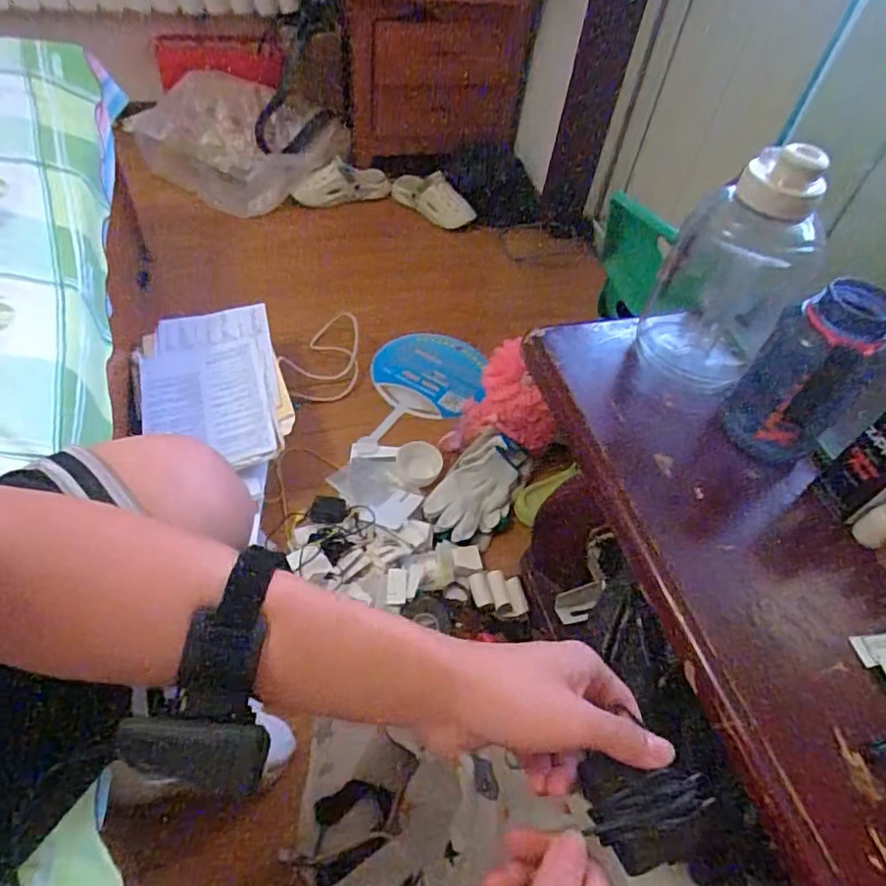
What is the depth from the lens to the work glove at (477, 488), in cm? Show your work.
Opposite edges: (506, 443), (435, 532)
Actual span across the line of sight ≈ 20.6 cm
Span in pixels = √((506 - 435)² + (532 - 443)²) = 114 px
Focal length ≈ 600 px
Distance from the camera = focal length × actual span / span in pixels = 600 × 20.6 / 114 = 108.4 cm
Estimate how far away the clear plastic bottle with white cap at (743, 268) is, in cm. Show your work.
Opposite edges: (823, 149), (654, 368)
Actual span across the line of sight ≈ 27.4 cm
Span in pixels = √((823 - 654)² + (368 - 149)²) = 277 px
Distance from the camera = focal length × actual span / span in pixels = 600 × 27.4 / 277 = 59.4 cm
